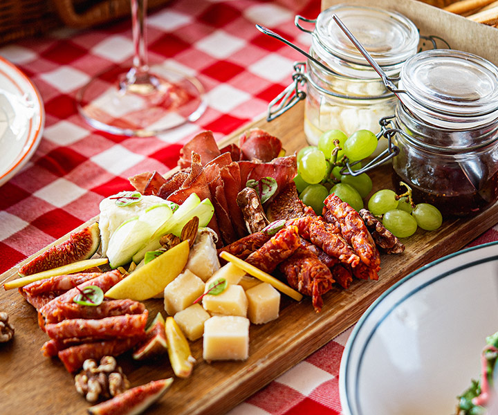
Report the longest visible dimension of the sliced cured meat at <99, 327>. -> It measures roughly 5.7 cm.
What depth does the camera see the pear slice at <56, 272> at? -> I'd estimate 53.7 cm.
In the real world, how wide is the glass jar with metal clasp at <348, 70>? -> Around 9.2 cm, I'd say.
